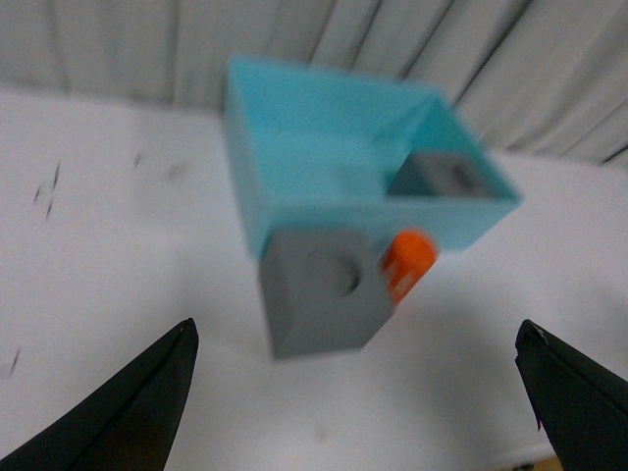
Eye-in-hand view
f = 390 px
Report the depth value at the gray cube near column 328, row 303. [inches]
approx. 12.4 in
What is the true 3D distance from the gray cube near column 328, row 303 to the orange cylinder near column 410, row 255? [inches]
approx. 4.0 in
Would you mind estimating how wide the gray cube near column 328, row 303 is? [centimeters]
approx. 11.3 cm
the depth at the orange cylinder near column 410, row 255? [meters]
approx. 0.367 m
